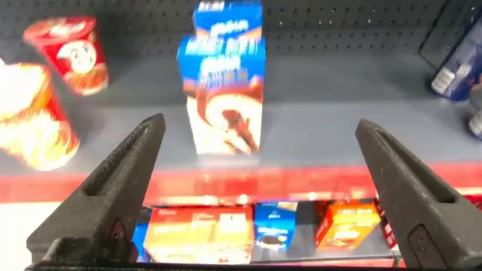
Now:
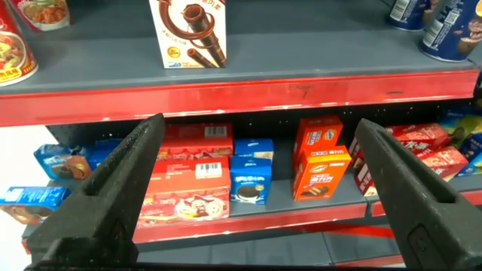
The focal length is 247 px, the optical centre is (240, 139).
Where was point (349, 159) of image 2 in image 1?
[377, 218]
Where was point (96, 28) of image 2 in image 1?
[132, 91]
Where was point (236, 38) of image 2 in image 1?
[270, 111]
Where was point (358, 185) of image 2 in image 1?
[386, 238]
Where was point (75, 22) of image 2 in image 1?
[113, 82]
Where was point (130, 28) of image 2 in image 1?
[164, 93]
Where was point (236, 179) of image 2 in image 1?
[259, 230]
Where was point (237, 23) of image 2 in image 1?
[269, 88]
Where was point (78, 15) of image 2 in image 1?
[116, 73]
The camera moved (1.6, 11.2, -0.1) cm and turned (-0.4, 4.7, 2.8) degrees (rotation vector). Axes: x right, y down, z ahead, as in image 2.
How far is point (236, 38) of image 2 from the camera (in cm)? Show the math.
Match in image 1: (270, 111)
Lens distortion: small
Without the rotation = (270, 111) rotated by (0.4, -4.7, -2.8) degrees = (248, 109)
Parallax in y = 109 - 38 = 71 px
Pixels from centre = 109 - 139 = -30 px
Depth = (focal length · move down - pixels from centre · move ahead) / parallax = (247 · 11.2 - (-30) · (-0.1)) / 71 = (2766.4 - 3) / 71 = 2763.4 / 71 = 38.9 cm
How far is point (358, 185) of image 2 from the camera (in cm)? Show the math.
Match in image 1: (386, 238)
Lens distortion: small
Without the rotation = (386, 238) rotated by (0.4, -4.7, -2.8) degrees = (364, 225)
Parallax in y = 225 - 185 = 40 px
Pixels from centre = 225 - 139 = 86 px
Depth = (focal length · move down - pixels from centre · move ahead) / parallax = (247 · 11.2 - 86 · (-0.1)) / 40 = (2766.4 - (-8.6)) / 40 = 2775 / 40 = 69.4 cm
